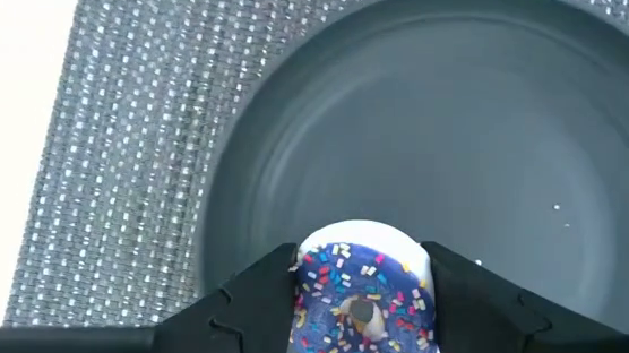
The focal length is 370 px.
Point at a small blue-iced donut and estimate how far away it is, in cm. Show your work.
Location: (362, 336)
Opposite edges: (295, 307), (433, 307)
Size in the image = 433 - 295 = 138 px
Real size ≈ 3.5 cm
Distance from the camera = focal length × real size / size in the image = 370 × 3.5 / 138 = 9.4 cm
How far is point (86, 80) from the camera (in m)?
0.155
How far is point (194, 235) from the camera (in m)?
0.153
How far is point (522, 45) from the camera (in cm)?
14.2
